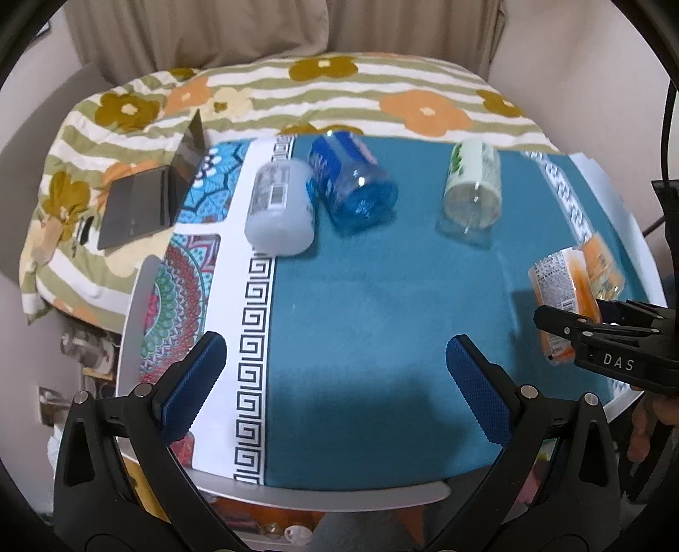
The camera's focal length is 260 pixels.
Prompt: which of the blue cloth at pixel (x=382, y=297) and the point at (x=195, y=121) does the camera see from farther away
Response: point at (x=195, y=121)

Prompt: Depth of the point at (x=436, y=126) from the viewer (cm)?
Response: 64.8

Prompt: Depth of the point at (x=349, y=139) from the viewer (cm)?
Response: 23.7

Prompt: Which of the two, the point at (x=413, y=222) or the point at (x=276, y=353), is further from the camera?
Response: point at (x=413, y=222)

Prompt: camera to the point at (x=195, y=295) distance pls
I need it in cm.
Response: 22.7

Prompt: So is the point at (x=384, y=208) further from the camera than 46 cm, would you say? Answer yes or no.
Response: no

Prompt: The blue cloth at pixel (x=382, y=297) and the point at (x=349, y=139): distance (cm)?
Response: 15.3

